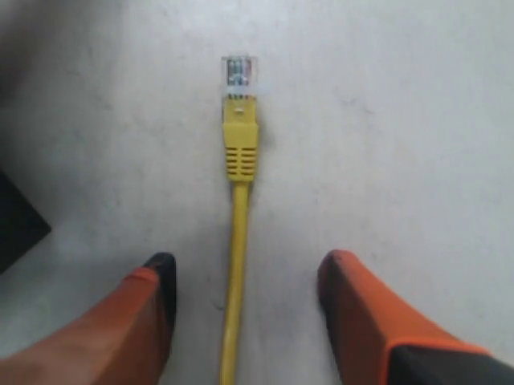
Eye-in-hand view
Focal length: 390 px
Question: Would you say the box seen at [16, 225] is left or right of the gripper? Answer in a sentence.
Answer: With the gripper as reference, the box seen at [16, 225] sits to the left.

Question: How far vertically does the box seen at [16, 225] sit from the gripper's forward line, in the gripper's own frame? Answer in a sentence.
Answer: In the wrist camera image, the vertical offset of the box seen at [16, 225] from the gripper's pointing line is 0.016 m up.

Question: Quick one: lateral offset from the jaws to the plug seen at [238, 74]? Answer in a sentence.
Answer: The TCP must translate sideways to align with the plug seen at [238, 74], by 0.004 m to the left.

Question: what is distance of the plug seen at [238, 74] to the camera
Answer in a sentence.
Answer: Relative to the camera, the plug seen at [238, 74] sits at a depth of 0.124 m.

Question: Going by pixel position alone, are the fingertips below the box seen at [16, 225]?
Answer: Yes.

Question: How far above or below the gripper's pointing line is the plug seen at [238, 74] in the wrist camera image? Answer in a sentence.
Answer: The vertical component of the plug seen at [238, 74]'s offset from the gripper axis, in the wrist image, is 0.058 m up.

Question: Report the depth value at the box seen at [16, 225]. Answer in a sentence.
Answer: The distance between the camera and the box seen at [16, 225] comes out to 0.120 m.

